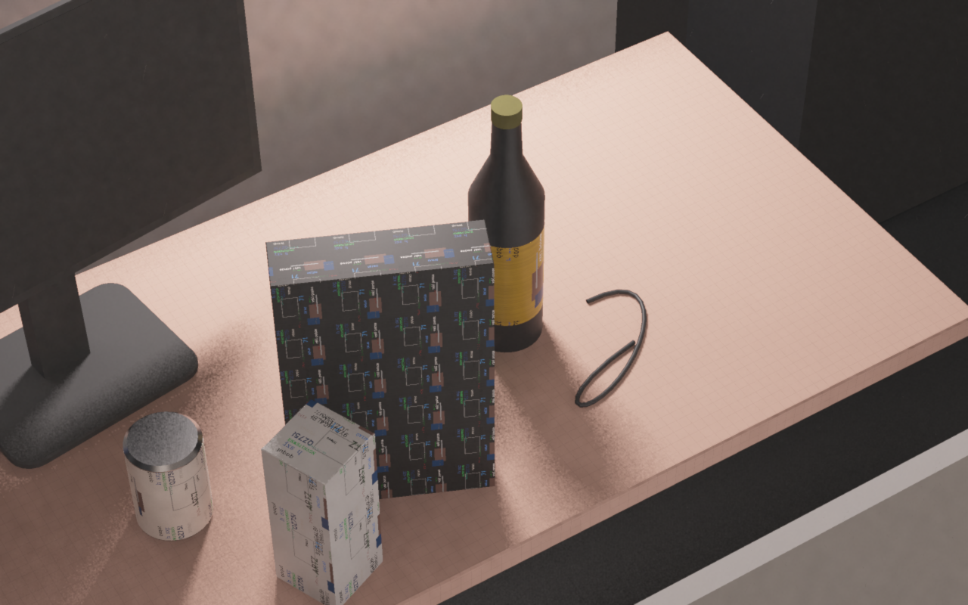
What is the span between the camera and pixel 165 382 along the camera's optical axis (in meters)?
2.195

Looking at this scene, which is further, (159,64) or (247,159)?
(247,159)

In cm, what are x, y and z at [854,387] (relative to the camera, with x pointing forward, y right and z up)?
(222.3, 38.0, -8.7)

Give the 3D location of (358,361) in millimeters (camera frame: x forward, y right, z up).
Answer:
(1956, -114, -54)

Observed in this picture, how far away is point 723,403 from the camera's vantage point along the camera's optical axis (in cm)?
218.4

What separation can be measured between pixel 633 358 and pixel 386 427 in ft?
1.047

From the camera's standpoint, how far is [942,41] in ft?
10.741

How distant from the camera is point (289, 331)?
1.916 m

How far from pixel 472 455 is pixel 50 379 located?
0.452 meters

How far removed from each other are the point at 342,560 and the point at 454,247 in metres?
0.307

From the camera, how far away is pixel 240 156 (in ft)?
7.197

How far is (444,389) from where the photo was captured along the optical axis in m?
1.999

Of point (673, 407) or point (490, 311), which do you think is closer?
point (490, 311)

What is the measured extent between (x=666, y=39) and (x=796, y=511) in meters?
0.820

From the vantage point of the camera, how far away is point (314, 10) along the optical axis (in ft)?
7.990

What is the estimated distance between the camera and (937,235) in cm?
348.0

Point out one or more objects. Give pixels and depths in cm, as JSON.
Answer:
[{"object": "box", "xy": [323, 504], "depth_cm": 189.7}, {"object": "bottle", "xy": [512, 228], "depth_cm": 210.9}]

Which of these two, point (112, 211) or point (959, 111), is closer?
point (112, 211)
